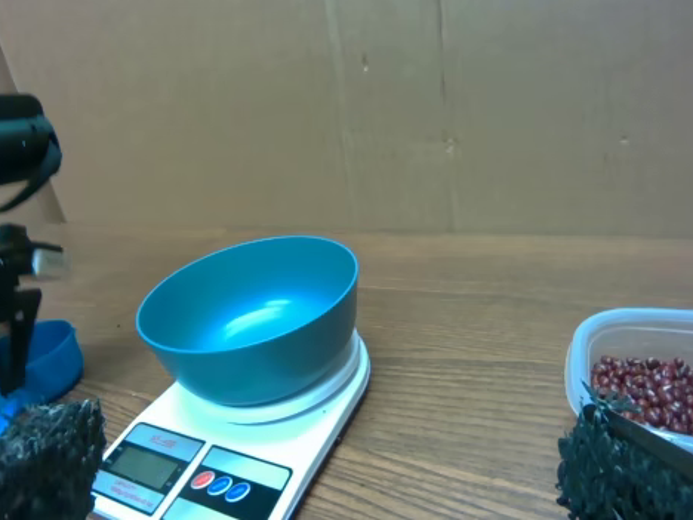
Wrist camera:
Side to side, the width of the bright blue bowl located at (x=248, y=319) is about 13 cm.
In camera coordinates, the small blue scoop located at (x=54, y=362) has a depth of 43 cm.
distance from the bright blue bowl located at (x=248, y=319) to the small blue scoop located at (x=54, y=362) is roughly 18 cm
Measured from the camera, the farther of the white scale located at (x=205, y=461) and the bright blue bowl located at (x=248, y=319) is the bright blue bowl.
